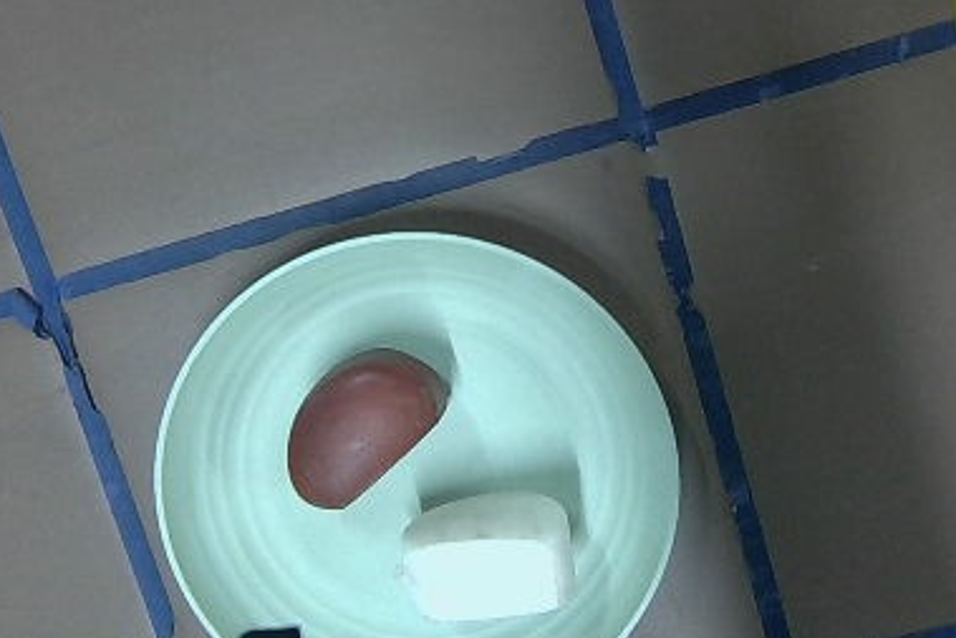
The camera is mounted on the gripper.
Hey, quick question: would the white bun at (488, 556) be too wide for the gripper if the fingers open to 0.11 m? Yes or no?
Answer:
No.
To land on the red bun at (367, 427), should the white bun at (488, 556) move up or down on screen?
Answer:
up
